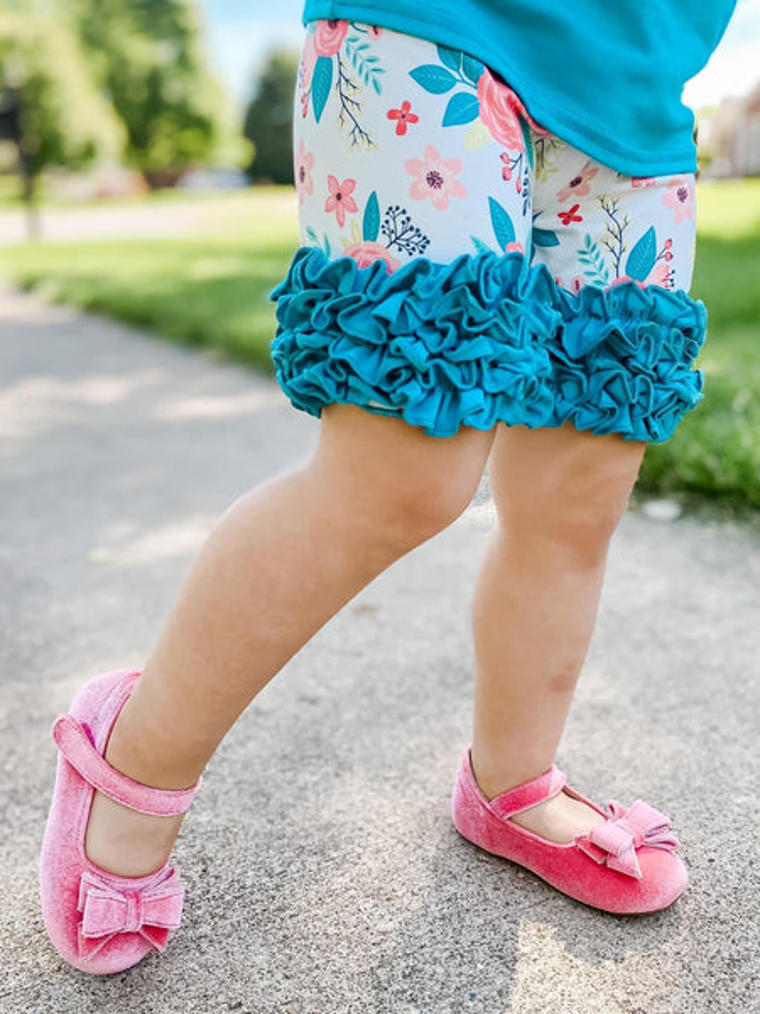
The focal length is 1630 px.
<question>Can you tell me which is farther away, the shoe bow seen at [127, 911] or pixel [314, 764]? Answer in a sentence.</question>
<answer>When the shoe bow seen at [127, 911] and pixel [314, 764] are compared by camera distance, the farther is pixel [314, 764].</answer>
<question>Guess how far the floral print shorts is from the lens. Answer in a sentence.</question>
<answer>Relative to the camera, the floral print shorts sits at a depth of 71.2 cm.</answer>
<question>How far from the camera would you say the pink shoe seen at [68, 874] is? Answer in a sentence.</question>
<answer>In camera coordinates, the pink shoe seen at [68, 874] has a depth of 80.1 cm.</answer>
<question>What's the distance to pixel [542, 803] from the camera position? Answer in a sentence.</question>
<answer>Relative to the camera, pixel [542, 803] sits at a depth of 88.4 cm.</answer>
